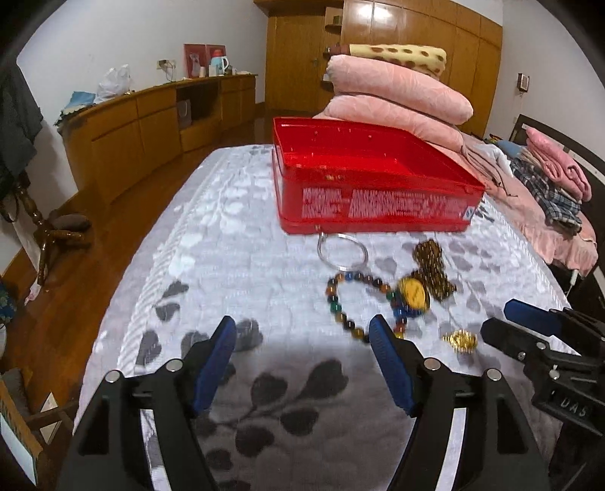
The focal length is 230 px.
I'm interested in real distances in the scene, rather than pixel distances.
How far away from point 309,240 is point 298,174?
0.064 meters

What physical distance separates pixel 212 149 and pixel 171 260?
1839 millimetres

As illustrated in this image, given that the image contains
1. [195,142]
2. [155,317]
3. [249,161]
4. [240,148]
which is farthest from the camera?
[195,142]

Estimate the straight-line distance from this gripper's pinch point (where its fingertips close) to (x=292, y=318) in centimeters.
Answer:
2.6

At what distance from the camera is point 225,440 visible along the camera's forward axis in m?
0.091

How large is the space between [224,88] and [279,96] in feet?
6.265

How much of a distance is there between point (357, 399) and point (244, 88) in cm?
275.4

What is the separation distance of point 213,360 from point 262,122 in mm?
2897

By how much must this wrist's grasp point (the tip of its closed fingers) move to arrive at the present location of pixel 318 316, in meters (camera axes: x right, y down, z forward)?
(0.012, 0.006, 0.026)

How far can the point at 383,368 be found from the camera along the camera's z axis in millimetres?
91

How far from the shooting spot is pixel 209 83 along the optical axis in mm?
1564

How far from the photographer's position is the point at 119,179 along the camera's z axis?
1045 mm

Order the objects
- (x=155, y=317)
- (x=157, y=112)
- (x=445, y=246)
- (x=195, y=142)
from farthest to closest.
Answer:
(x=195, y=142), (x=157, y=112), (x=445, y=246), (x=155, y=317)

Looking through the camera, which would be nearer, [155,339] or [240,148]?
[155,339]

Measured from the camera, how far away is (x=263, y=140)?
6.196 feet

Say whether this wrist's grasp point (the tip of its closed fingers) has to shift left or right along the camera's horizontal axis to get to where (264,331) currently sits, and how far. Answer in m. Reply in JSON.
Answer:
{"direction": "left", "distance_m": 0.024}

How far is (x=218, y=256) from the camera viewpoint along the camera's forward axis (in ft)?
0.625

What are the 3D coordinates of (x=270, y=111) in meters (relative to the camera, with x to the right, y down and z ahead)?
(-0.497, -2.239, 3.047)

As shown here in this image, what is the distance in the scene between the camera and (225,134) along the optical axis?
6.584 ft

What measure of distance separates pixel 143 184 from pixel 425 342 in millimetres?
1701

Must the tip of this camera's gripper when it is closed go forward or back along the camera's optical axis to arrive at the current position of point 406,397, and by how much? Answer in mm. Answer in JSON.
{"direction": "back", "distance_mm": 67}

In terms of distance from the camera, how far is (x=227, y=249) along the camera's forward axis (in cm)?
19.6

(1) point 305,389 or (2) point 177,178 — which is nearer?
(1) point 305,389

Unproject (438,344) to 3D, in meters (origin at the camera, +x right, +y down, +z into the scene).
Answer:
(0.101, 0.065, 0.142)

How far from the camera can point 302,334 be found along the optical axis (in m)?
0.146

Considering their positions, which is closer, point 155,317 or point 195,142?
point 155,317

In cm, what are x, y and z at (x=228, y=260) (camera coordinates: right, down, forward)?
(-6.2, 0.2, 18.8)
